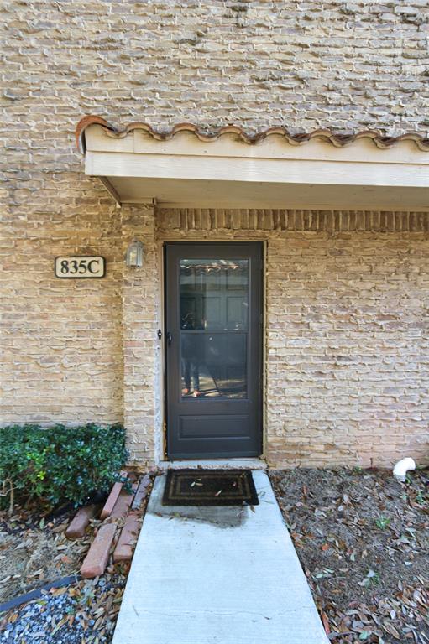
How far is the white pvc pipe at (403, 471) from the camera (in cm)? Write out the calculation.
Opposite edges: (412, 458), (394, 478)
Actual span: about 25.9 cm
Span in the image = sqrt((412 - 394)^2 + (478 - 458)^2) = 27 px
Focal length: about 350 px
Depth = focal length * actual span / span in the image = 350 * 25.9 / 27 = 335.7 cm
